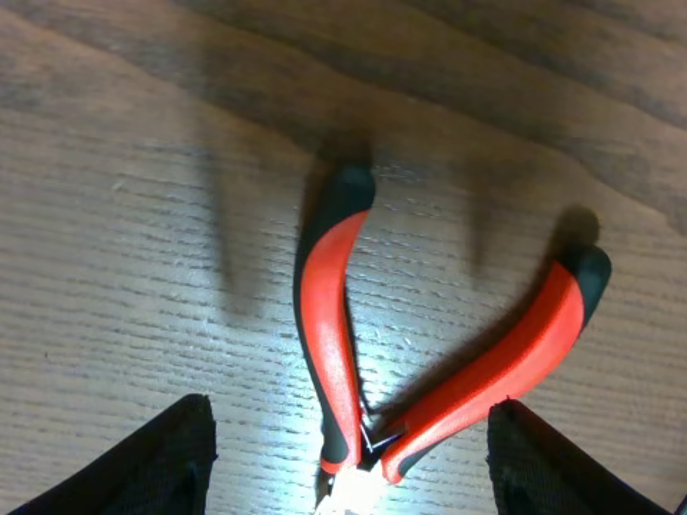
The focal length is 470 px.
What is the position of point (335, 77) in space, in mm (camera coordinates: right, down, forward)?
(-2, -40, 102)

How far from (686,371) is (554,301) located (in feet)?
0.176

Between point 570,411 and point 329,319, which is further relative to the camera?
point 570,411

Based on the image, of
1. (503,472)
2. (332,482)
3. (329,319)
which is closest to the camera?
(503,472)

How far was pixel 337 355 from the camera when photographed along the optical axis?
0.115m

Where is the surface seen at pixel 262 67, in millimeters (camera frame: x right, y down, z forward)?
(-18, -41, 101)

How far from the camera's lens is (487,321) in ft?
0.405

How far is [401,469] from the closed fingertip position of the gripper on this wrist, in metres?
0.043

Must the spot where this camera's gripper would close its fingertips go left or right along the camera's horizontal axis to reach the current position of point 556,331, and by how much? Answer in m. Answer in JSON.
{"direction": "right", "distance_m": 0.051}

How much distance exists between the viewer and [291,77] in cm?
10.2

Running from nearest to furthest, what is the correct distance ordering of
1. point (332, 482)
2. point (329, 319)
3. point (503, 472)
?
point (503, 472)
point (329, 319)
point (332, 482)

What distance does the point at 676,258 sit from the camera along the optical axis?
11.8 centimetres

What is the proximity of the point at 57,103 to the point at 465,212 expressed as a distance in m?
0.096

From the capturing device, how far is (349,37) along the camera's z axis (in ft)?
0.327

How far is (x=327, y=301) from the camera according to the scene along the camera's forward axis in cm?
11.0

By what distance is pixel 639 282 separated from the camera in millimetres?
120

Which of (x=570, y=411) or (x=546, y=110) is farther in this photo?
(x=570, y=411)

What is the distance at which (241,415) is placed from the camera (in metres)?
0.133

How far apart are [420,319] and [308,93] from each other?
0.063 m

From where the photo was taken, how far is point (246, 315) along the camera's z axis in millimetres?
122

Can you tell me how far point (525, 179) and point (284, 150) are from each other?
2.28 inches

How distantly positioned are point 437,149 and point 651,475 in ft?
0.410

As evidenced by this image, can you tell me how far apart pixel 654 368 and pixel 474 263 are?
2.52 inches

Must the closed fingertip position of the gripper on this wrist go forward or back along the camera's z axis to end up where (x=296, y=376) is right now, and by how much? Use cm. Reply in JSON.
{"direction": "forward", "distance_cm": 3.3}

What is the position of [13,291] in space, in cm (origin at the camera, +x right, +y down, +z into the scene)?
(-8.4, 0.9, 11.9)

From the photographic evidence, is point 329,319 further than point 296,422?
No

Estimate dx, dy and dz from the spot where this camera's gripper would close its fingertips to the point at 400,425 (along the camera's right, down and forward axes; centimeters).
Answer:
(1.5, 1.3, 3.4)
